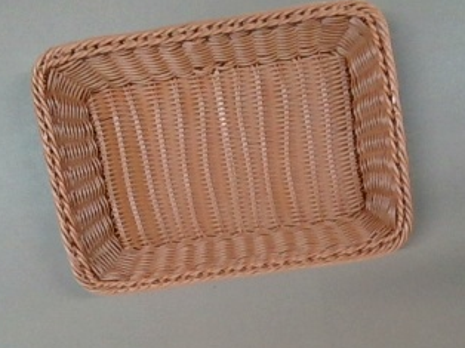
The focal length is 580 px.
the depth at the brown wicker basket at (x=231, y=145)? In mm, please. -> 609mm
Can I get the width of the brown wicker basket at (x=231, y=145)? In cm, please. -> 24.1cm
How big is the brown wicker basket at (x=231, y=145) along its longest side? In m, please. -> 0.343m
